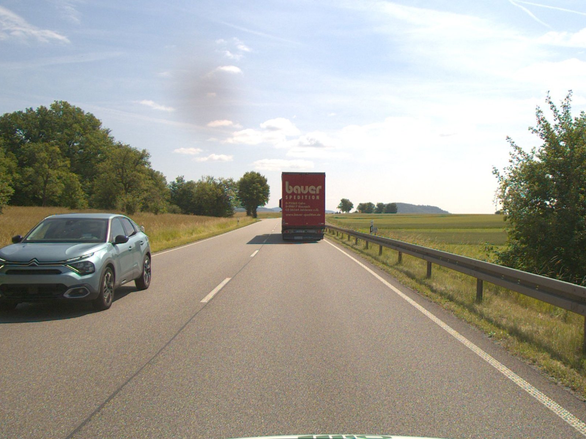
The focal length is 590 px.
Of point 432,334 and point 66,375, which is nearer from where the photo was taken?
point 66,375

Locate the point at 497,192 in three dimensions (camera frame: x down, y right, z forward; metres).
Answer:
(-0.76, 6.02, 17.24)

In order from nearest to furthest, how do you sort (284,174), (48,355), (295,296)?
(48,355)
(295,296)
(284,174)

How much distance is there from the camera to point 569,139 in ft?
49.4

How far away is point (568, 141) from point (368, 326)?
9915mm

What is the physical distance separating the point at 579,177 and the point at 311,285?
7.45m

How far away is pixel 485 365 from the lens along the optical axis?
241 inches

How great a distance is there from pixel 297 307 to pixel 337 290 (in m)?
2.47

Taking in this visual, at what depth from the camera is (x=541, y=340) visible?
709 centimetres

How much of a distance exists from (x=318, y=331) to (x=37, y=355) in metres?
3.40

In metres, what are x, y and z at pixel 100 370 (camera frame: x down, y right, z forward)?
(1.44, -1.93, 5.99)

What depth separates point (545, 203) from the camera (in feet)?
55.5

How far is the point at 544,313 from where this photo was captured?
1055 cm

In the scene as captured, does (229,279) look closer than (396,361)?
No

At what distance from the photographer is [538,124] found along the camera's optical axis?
1494 cm

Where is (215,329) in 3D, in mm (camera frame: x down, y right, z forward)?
(1423, -1039, 8046)

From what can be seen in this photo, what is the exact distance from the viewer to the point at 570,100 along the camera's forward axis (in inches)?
559

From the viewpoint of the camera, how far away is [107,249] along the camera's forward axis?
35.4 feet

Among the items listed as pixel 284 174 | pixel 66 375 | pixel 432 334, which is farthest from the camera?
pixel 284 174

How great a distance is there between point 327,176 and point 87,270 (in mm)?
23822

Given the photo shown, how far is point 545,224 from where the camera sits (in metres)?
14.3

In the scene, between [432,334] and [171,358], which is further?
[432,334]

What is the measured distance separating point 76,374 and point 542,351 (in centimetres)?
502
